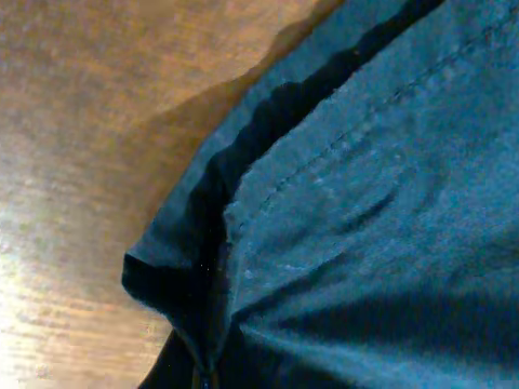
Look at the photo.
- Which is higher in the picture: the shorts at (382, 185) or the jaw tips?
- The shorts at (382, 185).
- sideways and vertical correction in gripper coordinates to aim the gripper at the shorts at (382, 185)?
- 45 mm to the right, 35 mm up.
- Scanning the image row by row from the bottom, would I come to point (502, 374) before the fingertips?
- Yes.
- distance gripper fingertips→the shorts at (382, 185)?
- Roughly 58 mm.
